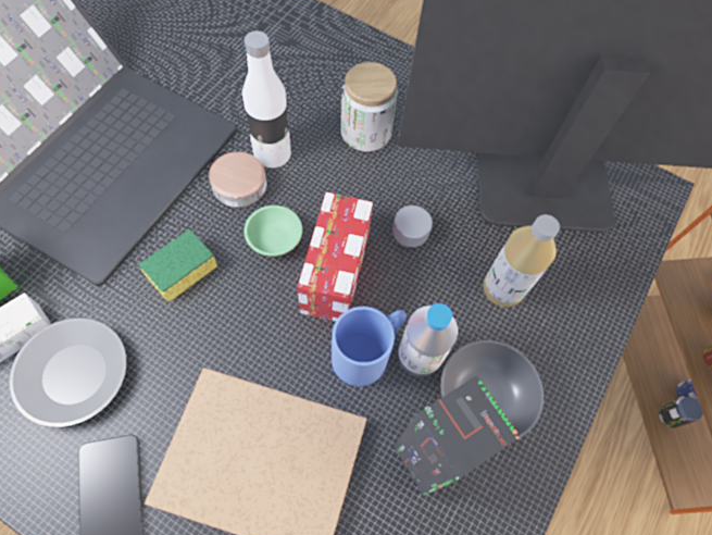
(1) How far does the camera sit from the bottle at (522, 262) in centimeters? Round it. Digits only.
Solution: 72
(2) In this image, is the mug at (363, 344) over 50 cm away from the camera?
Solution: yes
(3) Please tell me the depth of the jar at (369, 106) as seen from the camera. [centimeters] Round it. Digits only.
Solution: 85
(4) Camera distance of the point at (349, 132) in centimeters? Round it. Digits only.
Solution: 91
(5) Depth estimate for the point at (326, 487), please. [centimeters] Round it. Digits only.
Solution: 69
